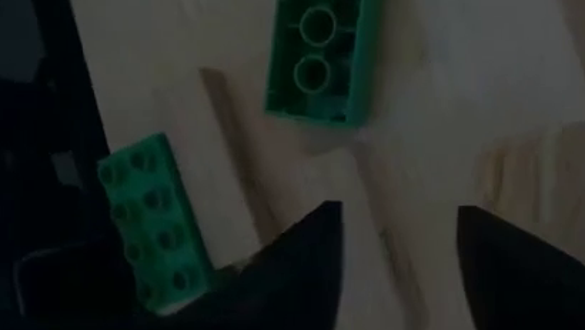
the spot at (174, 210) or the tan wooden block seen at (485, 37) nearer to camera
the tan wooden block seen at (485, 37)
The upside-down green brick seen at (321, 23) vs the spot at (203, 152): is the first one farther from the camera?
no
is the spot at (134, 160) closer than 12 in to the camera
yes
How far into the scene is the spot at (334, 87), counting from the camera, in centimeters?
15.6 cm
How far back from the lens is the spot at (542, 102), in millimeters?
145 mm
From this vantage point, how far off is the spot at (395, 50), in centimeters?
16.5 cm
